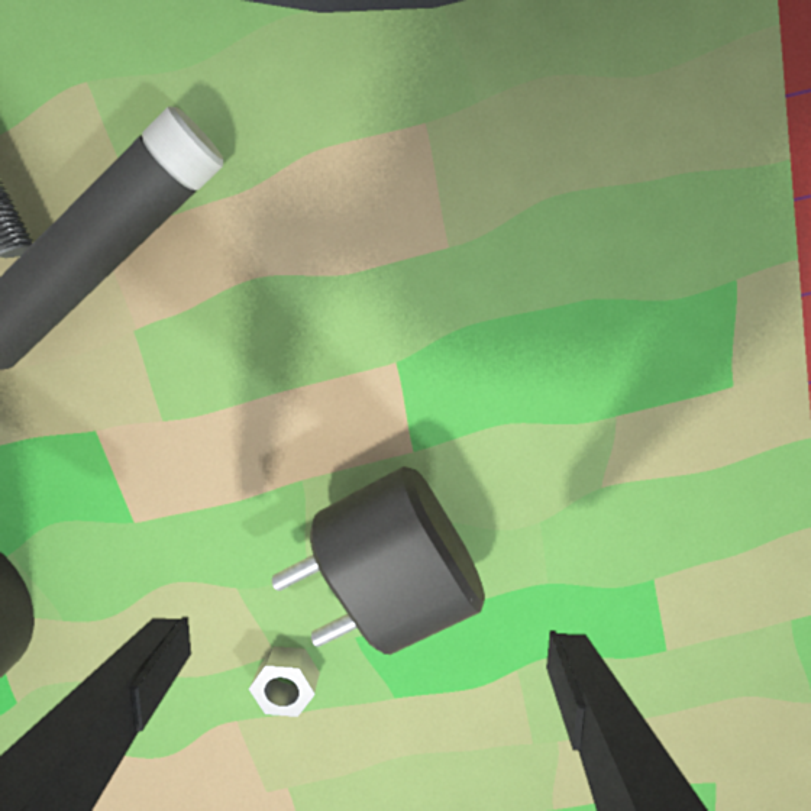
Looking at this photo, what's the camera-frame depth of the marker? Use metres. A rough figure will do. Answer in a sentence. Looking through the camera, the marker is about 0.11 metres away.
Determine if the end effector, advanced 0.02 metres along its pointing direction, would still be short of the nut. yes
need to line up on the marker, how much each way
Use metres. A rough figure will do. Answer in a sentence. In its own frame, the gripper should go toward the marker by 0.06 metres left and 0.09 metres up.
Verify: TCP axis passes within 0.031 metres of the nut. no
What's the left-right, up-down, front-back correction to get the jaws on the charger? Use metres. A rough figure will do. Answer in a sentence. The displacement from the fingertips to the charger in the end-effector frame is 0.00 metres right, 0.01 metres up and 0.01 metres forward.
